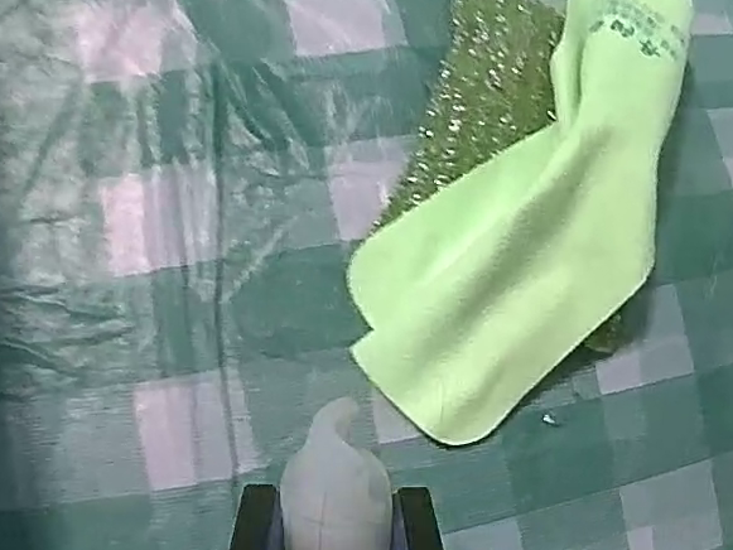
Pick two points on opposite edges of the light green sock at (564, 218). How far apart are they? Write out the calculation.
True span ≈ 5.4 cm
Edges: (490, 160), (643, 280)
Span in the image = √((643 - 490)² + (280 - 160)²) = 194 px
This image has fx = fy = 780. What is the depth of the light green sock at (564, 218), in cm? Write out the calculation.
Distance from the camera = focal length · true span / span in the image = 780 · 5.4 / 194 = 21.7 cm
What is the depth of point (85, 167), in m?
0.214
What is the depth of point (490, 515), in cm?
21.4
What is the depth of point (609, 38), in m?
0.204
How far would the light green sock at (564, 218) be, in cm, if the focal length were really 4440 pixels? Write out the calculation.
Distance from the camera = focal length · true span / span in the image = 4440 · 5.4 / 194 = 123.6 cm
